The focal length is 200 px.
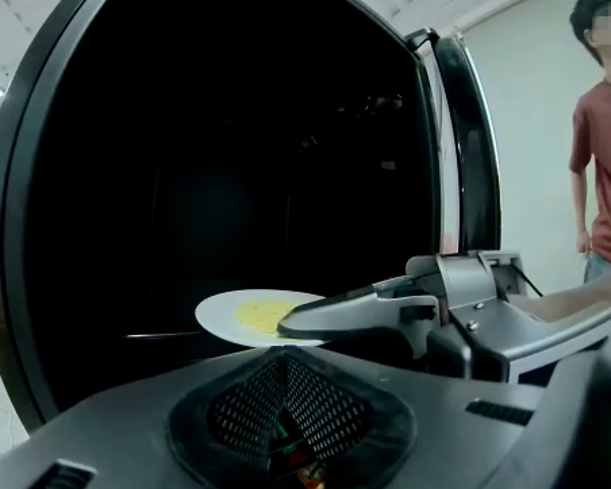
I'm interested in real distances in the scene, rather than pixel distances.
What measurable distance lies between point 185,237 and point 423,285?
14.23 inches

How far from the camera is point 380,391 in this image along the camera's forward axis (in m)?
0.064

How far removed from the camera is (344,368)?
0.081 meters

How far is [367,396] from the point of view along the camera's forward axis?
0.201 feet

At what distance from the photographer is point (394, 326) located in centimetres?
11.8

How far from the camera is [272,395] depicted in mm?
88

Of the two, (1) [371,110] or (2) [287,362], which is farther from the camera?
(1) [371,110]

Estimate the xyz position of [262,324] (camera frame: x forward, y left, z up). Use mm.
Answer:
(169, 37, -71)

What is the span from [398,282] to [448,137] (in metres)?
0.202

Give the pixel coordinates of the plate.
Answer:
(218, 314)

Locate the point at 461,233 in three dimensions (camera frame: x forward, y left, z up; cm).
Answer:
(20.7, -17.8, 1.4)

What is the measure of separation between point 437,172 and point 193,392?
28.8 centimetres

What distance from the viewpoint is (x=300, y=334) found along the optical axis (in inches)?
5.35

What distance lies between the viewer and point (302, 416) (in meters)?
0.085

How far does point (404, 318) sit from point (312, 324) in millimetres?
59

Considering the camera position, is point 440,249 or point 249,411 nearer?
point 249,411

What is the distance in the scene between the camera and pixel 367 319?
0.122m

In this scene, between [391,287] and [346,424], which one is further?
[391,287]
